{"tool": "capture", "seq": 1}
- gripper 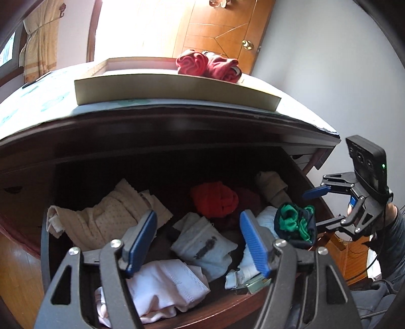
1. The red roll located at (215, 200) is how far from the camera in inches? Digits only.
8.8
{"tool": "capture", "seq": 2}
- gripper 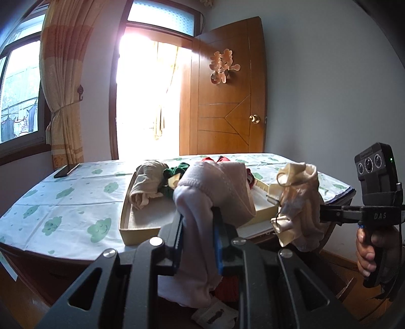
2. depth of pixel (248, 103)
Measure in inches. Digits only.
40.8
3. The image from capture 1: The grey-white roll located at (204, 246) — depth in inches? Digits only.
6.7
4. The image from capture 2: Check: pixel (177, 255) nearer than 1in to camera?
No
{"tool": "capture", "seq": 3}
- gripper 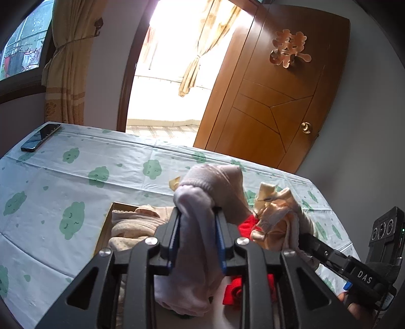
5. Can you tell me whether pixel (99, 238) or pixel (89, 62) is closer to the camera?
pixel (99, 238)
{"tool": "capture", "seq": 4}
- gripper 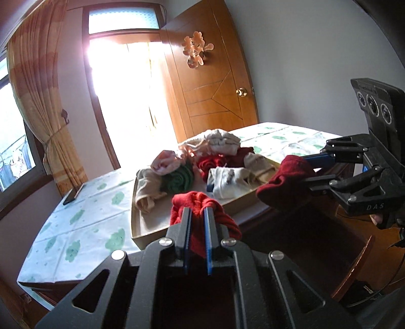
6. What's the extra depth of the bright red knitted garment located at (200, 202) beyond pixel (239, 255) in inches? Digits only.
2.7
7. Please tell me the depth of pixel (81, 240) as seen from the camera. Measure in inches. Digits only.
9.4
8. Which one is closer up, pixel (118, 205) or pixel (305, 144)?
pixel (118, 205)
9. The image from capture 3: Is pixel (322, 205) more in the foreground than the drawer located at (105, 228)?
No
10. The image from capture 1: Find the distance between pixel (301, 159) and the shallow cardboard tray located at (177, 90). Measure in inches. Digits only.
19.3
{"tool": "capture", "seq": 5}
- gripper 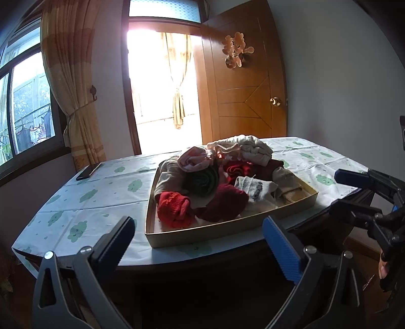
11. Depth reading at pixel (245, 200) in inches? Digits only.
9.2
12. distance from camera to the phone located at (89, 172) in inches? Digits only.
20.8
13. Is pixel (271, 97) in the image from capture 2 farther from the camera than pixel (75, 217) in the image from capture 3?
Yes
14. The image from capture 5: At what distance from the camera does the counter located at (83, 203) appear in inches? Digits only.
12.6
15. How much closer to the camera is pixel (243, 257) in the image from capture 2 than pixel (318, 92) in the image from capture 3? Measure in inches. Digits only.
20.5
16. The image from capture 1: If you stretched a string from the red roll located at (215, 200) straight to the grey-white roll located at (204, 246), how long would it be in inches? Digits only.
2.9
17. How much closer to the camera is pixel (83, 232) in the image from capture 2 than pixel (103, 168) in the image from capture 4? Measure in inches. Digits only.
39.7
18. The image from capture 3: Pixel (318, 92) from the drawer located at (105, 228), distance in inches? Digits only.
40.5
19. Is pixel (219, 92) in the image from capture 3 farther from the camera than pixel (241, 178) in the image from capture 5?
Yes
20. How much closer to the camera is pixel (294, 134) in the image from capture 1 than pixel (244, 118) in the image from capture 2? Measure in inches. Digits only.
33.4
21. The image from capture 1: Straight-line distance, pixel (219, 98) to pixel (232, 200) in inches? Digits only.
5.8
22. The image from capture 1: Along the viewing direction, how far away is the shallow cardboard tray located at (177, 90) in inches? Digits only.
6.2
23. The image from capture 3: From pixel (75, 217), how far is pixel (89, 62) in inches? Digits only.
34.5
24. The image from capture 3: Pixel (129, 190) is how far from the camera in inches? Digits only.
10.1
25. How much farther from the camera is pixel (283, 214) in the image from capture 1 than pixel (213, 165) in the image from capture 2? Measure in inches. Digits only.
2.7
